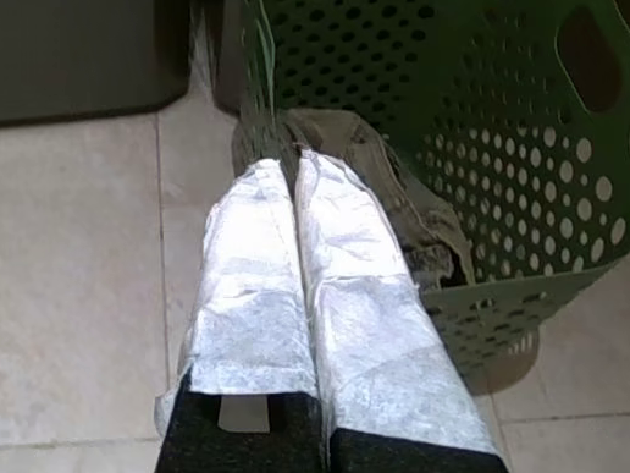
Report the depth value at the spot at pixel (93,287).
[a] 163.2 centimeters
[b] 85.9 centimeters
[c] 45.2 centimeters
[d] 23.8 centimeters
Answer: b
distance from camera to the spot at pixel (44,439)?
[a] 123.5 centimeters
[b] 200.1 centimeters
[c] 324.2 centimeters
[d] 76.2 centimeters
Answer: d
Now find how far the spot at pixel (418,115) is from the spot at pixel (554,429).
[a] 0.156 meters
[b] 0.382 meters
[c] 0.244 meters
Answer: b
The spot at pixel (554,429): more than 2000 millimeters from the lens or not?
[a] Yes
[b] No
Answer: b
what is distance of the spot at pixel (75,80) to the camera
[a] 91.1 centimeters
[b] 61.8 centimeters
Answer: a
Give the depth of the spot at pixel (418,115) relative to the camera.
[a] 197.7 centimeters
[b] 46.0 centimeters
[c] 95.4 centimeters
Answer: c
